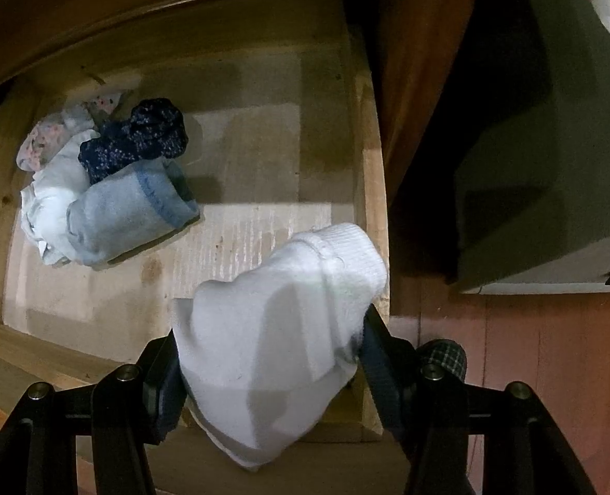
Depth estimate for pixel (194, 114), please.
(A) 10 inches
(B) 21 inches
A
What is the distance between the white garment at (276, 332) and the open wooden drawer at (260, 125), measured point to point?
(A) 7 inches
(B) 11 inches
A
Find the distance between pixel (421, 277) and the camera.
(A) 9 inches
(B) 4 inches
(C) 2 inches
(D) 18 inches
D
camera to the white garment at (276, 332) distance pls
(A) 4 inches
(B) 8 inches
A
